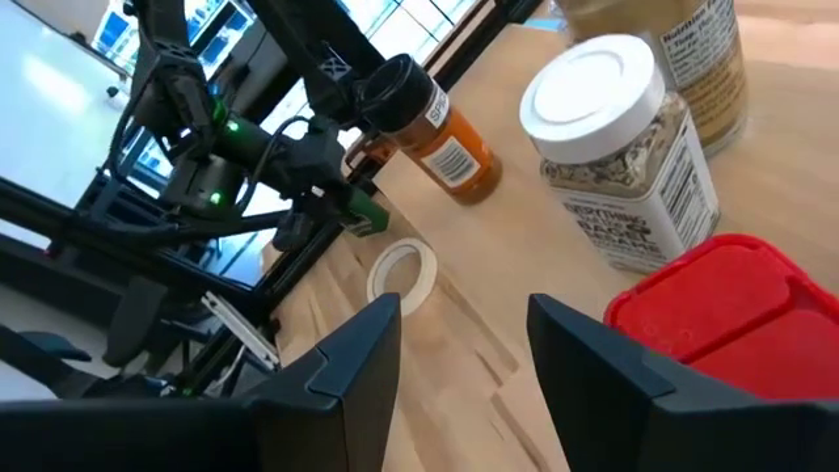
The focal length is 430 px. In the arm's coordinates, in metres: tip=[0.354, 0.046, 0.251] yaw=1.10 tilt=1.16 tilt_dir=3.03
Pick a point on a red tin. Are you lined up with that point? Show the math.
Red tin: at (713, 308)
Where the gripper would land if lowered vertically: (622, 416)
Gap right in the picture ≈ 0.050 m
Gap up in the picture ≈ -0.001 m
Picture right, in the arm's axes = (cos(yaw), sin(yaw)) = (cos(1.10), sin(1.10)) = (0.454, 0.891)
Picture up, in the arm's axes = (-sin(yaw), cos(yaw)) = (-0.891, 0.454)
Move = gap right × picture right + gap up × picture up = 0.050 × (0.454, 0.891) + (-0.001) × (-0.891, 0.454) = (0.024, 0.044) m
New position = tip + move = (0.354, 0.046) + (0.024, 0.044) = (0.378, 0.090) m
Distance to move = √(0.024² + 0.044²) = 0.050 m
Lined up (within 0.02 m)? 0.050 ≥ 0.02, so no
